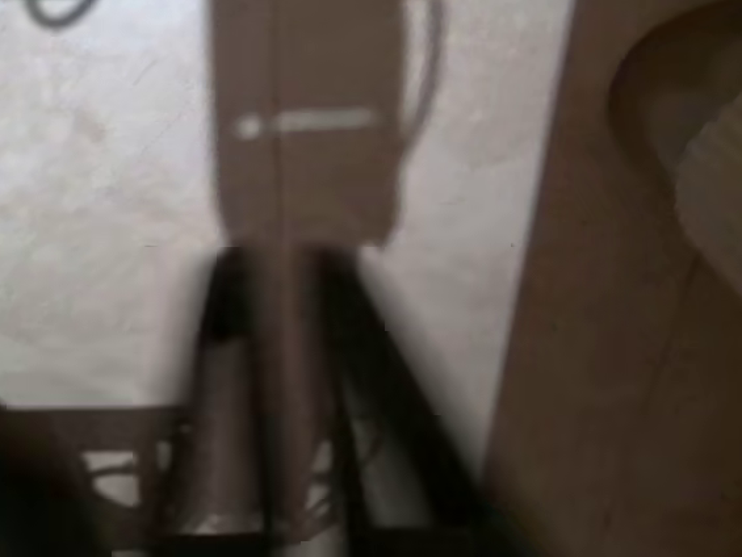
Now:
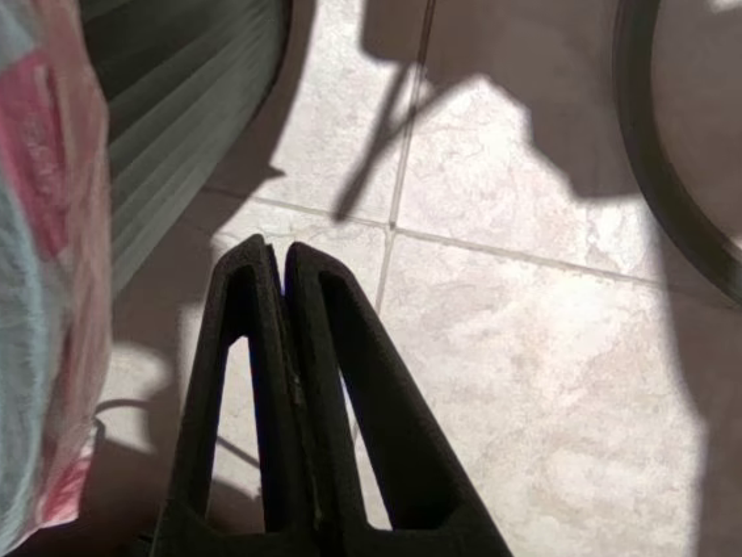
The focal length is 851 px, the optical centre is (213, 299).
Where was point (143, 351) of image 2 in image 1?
out of view
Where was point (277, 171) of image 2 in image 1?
out of view
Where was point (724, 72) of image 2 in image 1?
out of view
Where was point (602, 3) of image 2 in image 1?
out of view
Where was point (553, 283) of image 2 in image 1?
out of view
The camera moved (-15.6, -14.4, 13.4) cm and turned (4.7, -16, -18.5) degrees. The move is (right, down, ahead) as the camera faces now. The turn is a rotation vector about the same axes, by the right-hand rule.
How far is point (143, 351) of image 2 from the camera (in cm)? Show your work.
Match in image 1: out of view, so can't triangulate
Estimated depth ≈ 51.0 cm
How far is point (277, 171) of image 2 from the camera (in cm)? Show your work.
Match in image 1: out of view, so can't triangulate
Estimated depth ≈ 42.3 cm
